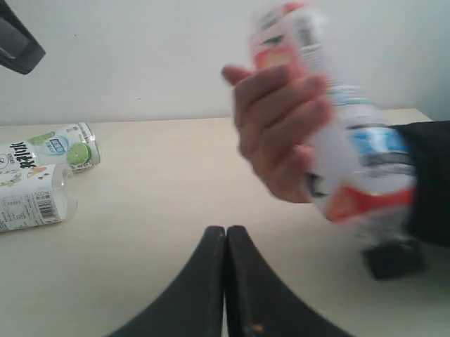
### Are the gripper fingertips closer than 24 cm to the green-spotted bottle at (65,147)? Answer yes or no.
No.

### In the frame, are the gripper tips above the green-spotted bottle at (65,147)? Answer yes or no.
No.

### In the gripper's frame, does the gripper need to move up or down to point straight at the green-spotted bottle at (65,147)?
Down.

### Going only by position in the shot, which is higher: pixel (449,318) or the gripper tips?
The gripper tips.

